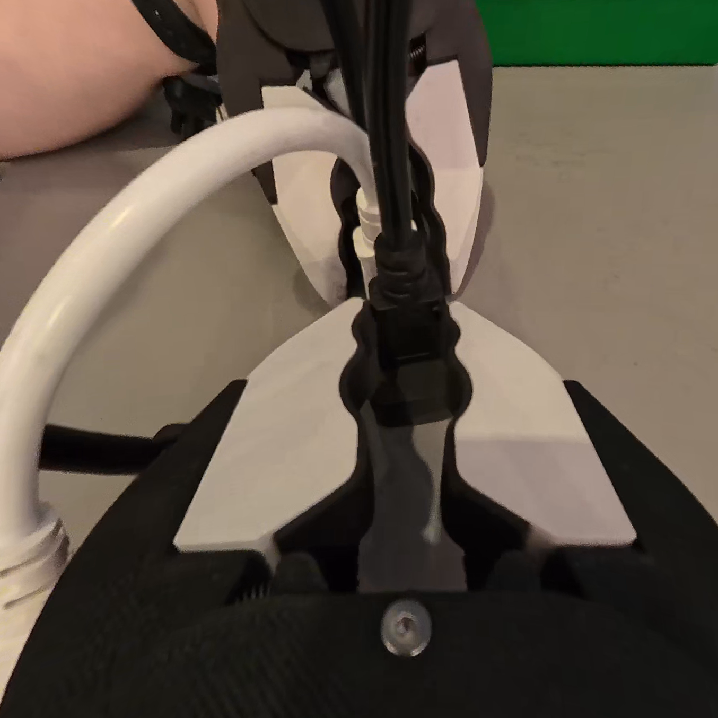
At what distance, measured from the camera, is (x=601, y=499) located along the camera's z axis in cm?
6.6

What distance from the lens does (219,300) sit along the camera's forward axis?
22.4 cm

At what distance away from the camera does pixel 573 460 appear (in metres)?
0.073

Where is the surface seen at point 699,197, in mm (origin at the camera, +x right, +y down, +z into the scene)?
(187, -89, 206)

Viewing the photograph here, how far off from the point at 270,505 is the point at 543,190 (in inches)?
9.05

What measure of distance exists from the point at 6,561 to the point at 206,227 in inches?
8.35

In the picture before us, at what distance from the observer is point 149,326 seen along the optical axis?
8.78 inches

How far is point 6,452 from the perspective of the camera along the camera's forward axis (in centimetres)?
7.0

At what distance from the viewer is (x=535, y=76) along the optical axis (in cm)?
28.6

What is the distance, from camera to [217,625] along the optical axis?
0.055 metres

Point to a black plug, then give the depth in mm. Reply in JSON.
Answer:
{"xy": [408, 349], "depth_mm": 129}

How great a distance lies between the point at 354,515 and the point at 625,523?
0.142 feet

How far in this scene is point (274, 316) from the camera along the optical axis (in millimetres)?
214

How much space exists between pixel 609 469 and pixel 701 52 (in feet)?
1.172

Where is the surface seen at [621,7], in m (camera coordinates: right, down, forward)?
(0.173, -0.232, 0.245)

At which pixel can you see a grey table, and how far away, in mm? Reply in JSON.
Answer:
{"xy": [675, 261], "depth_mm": 189}
